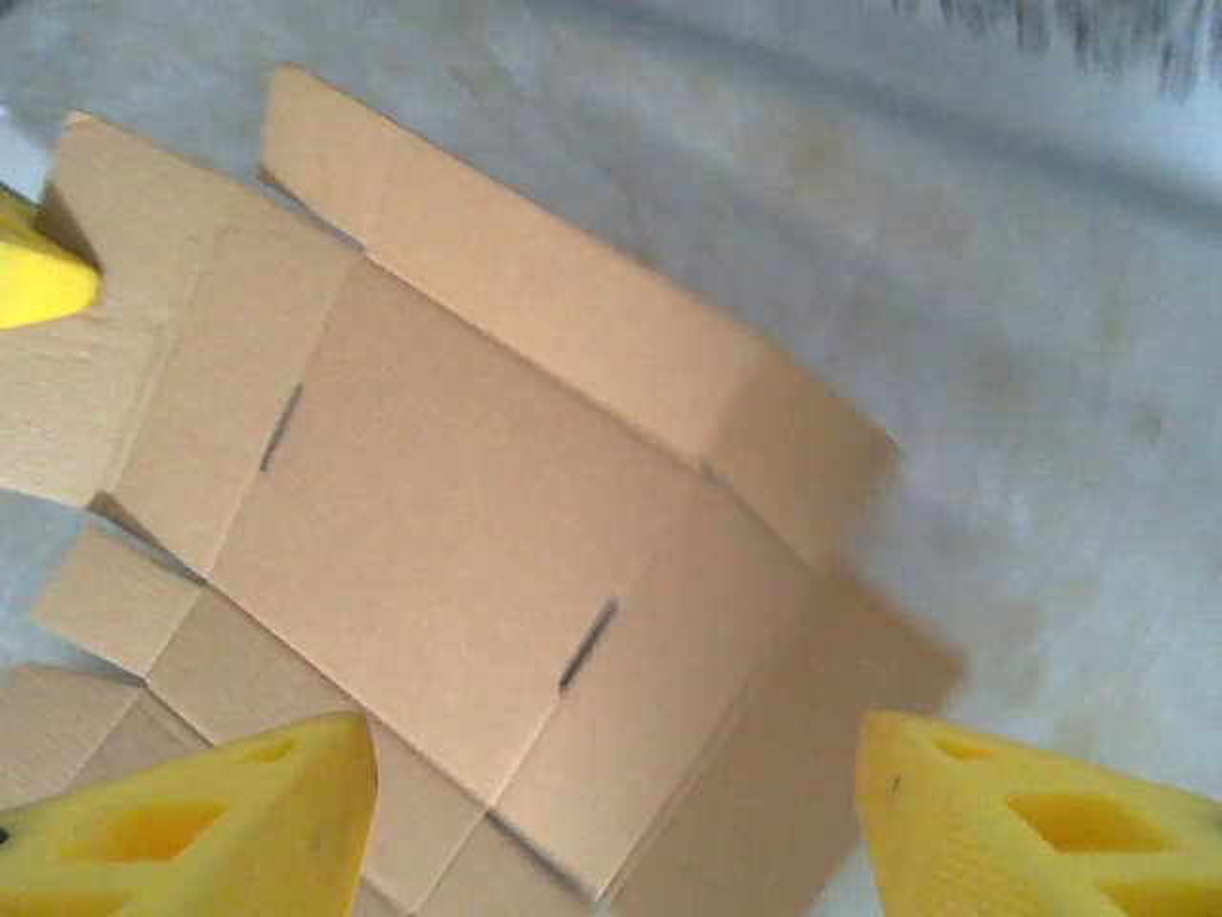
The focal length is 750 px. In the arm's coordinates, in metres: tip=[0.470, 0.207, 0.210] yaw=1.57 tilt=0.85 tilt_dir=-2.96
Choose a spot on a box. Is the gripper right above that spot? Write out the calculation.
Box: at (493, 497)
Going straight down, the gripper lands at: (714, 758)
Gap right in the picture ≈ -0.073 m
Gap up in the picture ≈ 0.088 m
Picture right, in the arm's axes = (cos(yaw), sin(yaw)) = (cos(1.57), sin(1.57)) = (0.001, 1.000)
Picture up, in the arm's axes = (-sin(yaw), cos(yaw)) = (-1.000, 0.001)
Move = gap right * picture right + gap up * picture up = -0.073 * (0.001, 1.000) + 0.088 * (-1.000, 0.001) = (-0.088, -0.073) m
Goal = tip + move = (0.470, 0.207) + (-0.088, -0.073) = (0.382, 0.134) m
Distance to move = sqrt((-0.088)^2 + (-0.073)^2) = 0.114 m
Lined up (within 0.02 m)? 0.114 >= 0.02, so no
